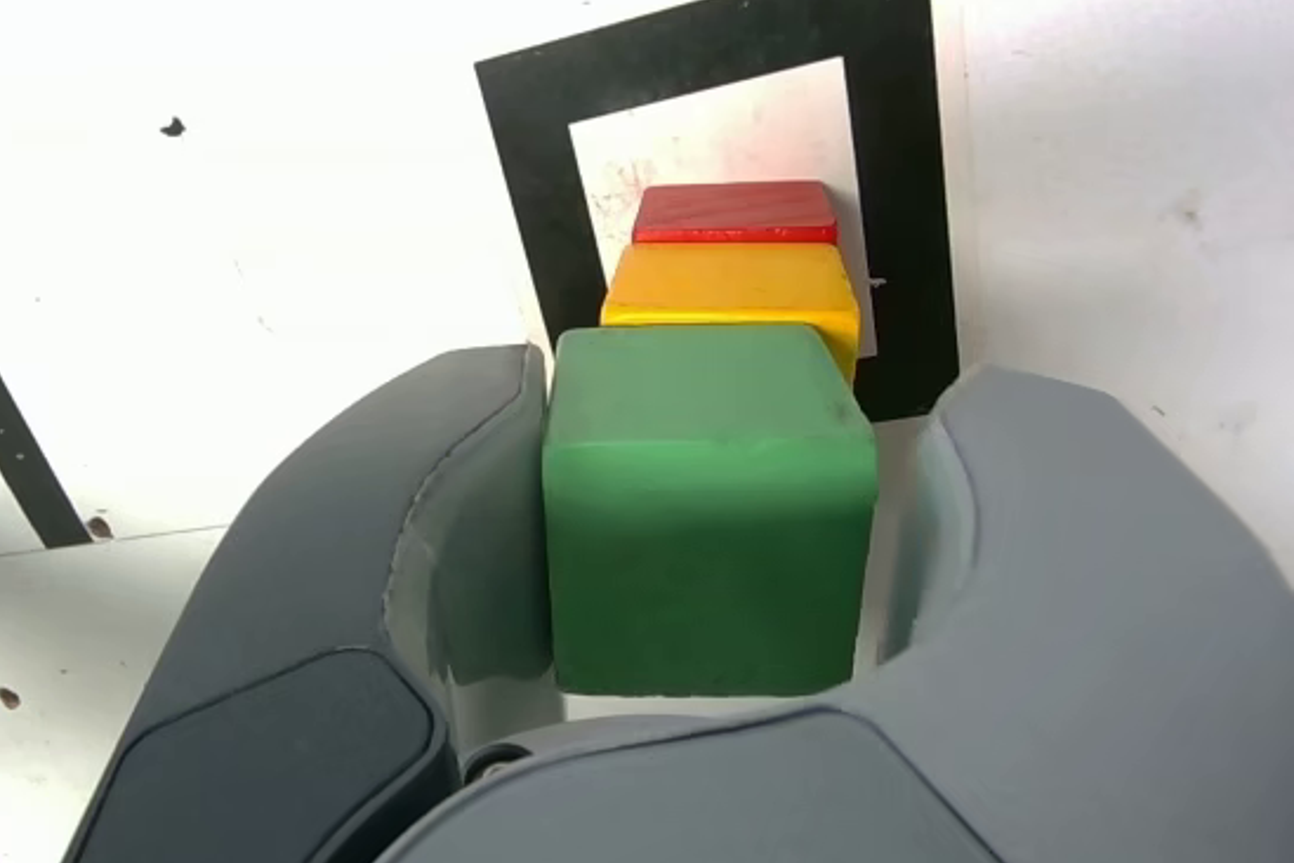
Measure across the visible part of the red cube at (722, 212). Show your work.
Real size ~ 4.0 cm
Edges: (637, 212), (835, 212)
Size in the image = 835 - 637 = 198 px
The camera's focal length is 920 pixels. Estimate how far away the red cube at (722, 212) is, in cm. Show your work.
Depth = focal length * real size / size in the image = 920 * 4.0 / 198 = 18.6 cm
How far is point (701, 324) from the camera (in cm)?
14.6
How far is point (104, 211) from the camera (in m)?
0.247
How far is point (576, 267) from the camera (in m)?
0.230
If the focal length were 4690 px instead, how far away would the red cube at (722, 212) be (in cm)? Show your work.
Depth = focal length * real size / size in the image = 4690 * 4.0 / 198 = 94.7 cm
